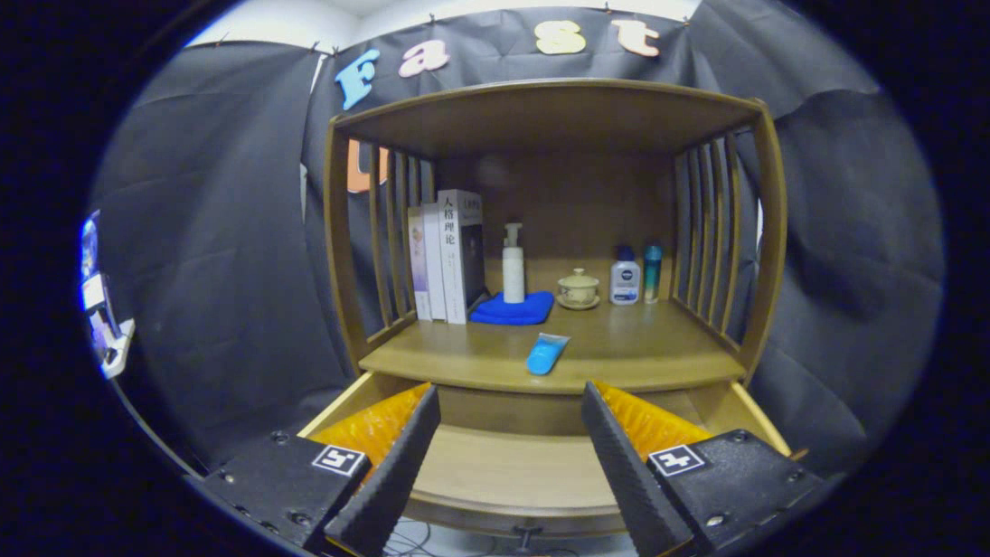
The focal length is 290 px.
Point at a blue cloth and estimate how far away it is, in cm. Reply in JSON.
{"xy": [523, 314], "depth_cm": 51.8}
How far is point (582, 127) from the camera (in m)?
0.394
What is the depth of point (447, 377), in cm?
33.0
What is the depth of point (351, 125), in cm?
28.7
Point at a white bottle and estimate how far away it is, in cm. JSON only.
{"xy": [623, 273], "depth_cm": 57.4}
